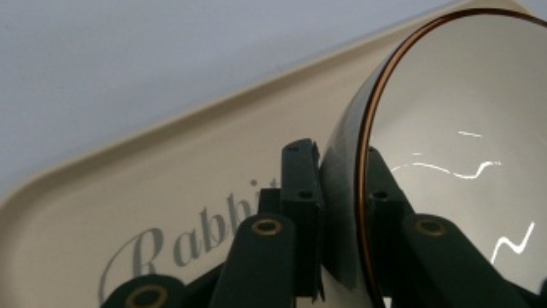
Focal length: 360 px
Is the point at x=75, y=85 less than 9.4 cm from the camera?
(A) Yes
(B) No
(B) No
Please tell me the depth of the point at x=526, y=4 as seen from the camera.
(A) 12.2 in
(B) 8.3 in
(A) 12.2 in
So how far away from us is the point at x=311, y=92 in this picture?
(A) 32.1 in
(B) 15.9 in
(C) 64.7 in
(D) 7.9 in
(D) 7.9 in
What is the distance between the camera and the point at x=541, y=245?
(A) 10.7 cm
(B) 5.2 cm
(A) 10.7 cm
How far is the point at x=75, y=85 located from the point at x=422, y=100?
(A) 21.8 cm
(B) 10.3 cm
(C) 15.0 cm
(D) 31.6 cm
(C) 15.0 cm
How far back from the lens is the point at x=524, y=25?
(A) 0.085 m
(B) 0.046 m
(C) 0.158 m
(A) 0.085 m
